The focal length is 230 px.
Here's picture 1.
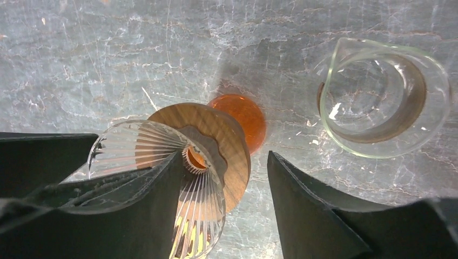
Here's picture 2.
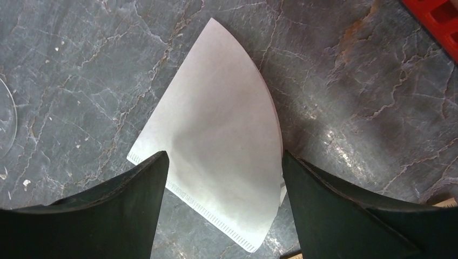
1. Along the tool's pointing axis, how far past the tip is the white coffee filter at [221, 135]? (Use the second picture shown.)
About 1.6 cm
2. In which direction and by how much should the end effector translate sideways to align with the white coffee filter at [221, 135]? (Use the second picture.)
Left by 0.2 cm
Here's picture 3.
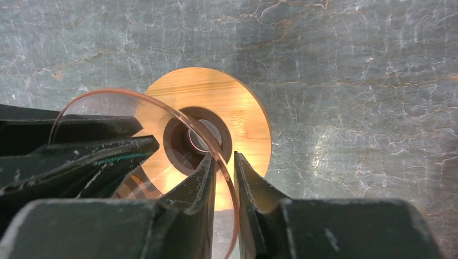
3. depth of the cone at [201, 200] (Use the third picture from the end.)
About 19.2 cm
